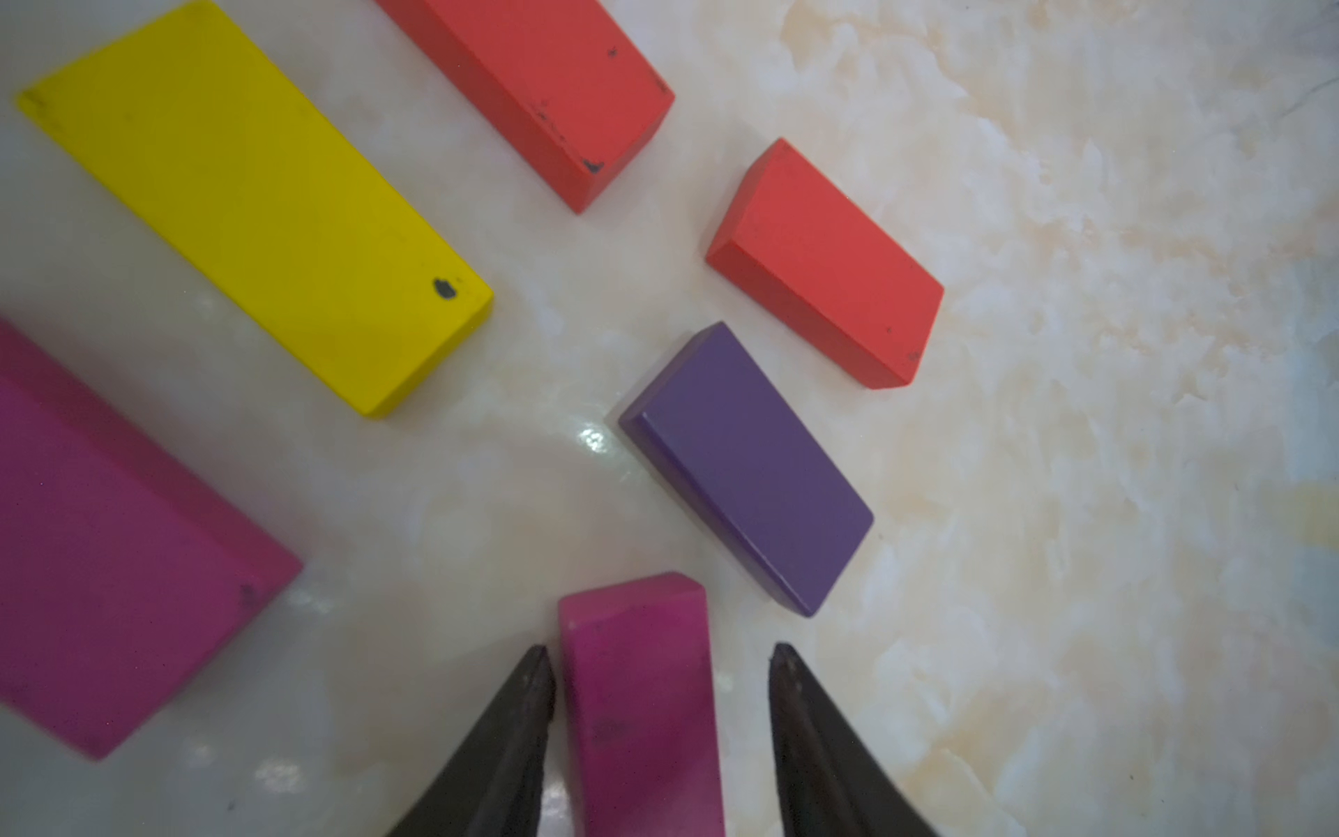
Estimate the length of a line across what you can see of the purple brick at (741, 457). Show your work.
Actual span ≈ 6.1 cm
Edge pixels: (665, 367), (840, 574)
Apparent span = √((840 - 665)² + (574 - 367)²) = 271 px
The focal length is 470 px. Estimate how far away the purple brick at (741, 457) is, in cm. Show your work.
Distance from the camera = focal length · actual span / apparent span = 470 · 6.1 / 271 = 10.6 cm
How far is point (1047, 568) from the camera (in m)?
0.157
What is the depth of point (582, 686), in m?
0.081
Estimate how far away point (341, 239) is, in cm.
7.7
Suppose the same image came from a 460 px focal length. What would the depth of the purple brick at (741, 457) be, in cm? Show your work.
Distance from the camera = focal length · actual span / apparent span = 460 · 6.1 / 271 = 10.4 cm
